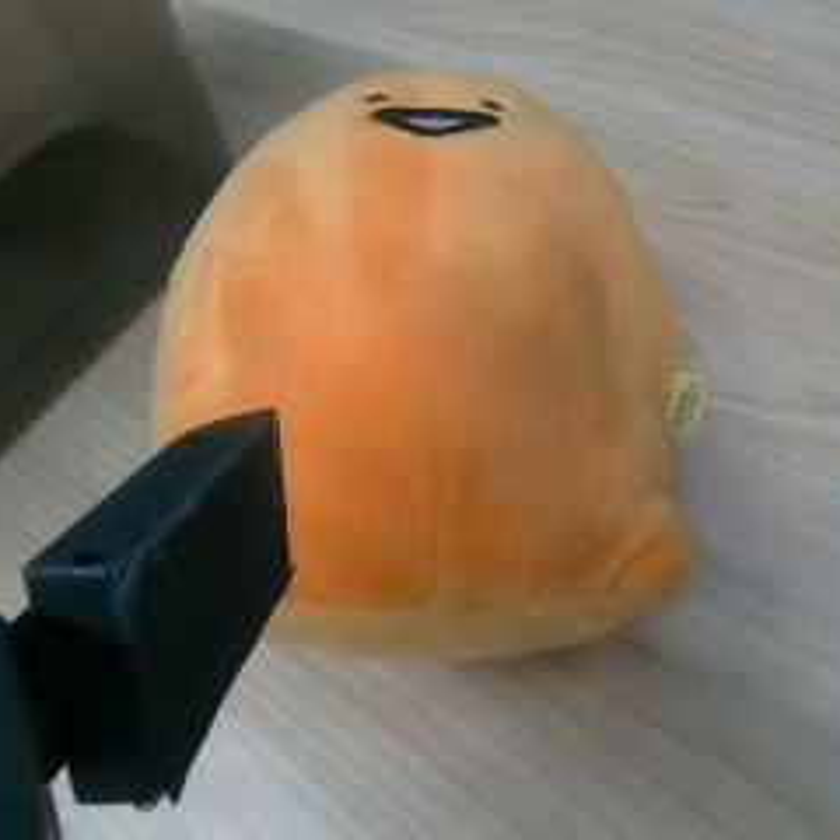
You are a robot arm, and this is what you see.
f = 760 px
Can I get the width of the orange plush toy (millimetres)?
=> 115 millimeters
